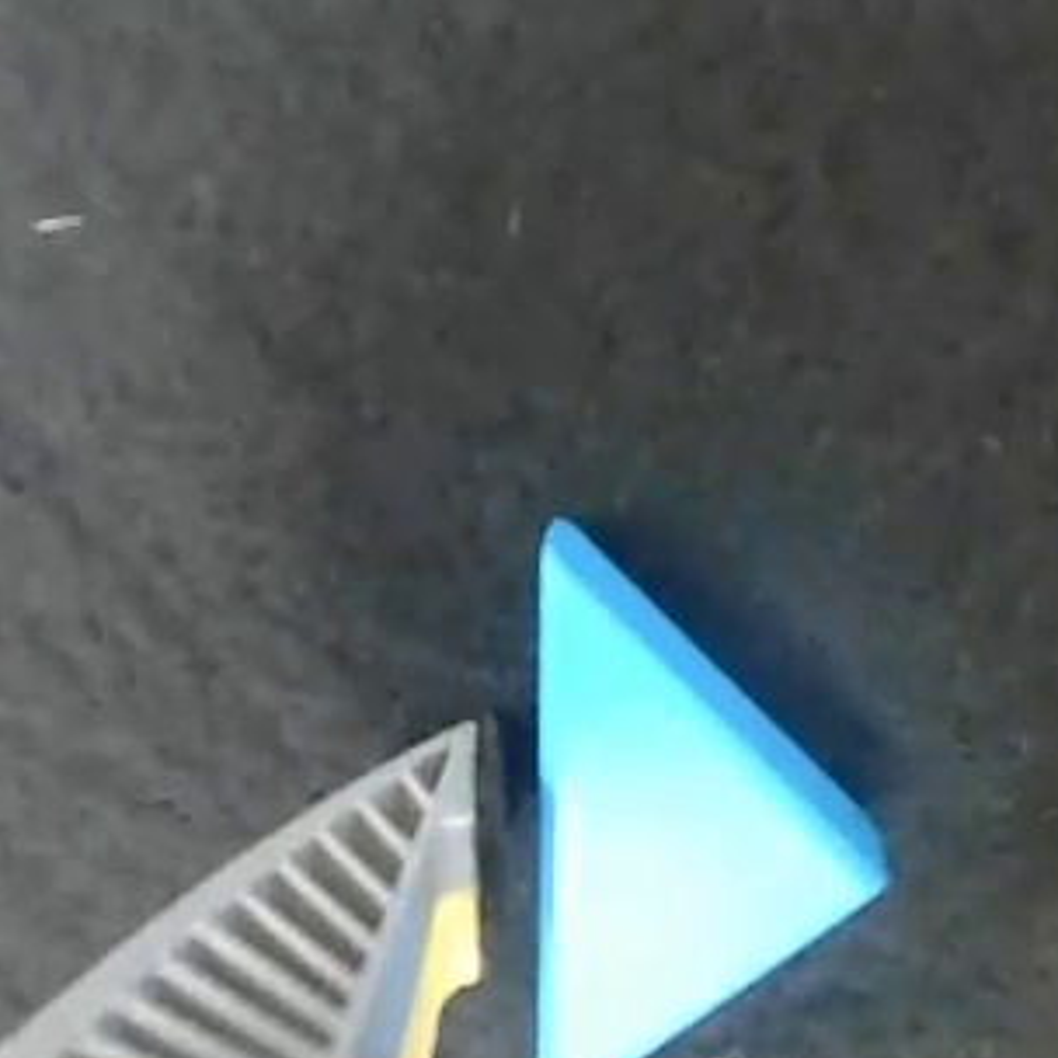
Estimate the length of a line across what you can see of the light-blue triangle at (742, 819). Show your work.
Real size ~ 2.4 cm
Opposite edges: (537, 819), (871, 819)
Size in the image = 871 - 537 = 334 px
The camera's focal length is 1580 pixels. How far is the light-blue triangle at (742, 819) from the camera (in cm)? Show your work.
Distance from the camera = focal length * real size / size in the image = 1580 * 2.4 / 334 = 11.4 cm
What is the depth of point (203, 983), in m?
0.095
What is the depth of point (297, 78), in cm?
9.8
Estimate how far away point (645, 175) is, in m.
0.099
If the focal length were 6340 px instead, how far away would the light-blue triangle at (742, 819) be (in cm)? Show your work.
Distance from the camera = focal length * real size / size in the image = 6340 * 2.4 / 334 = 45.6 cm
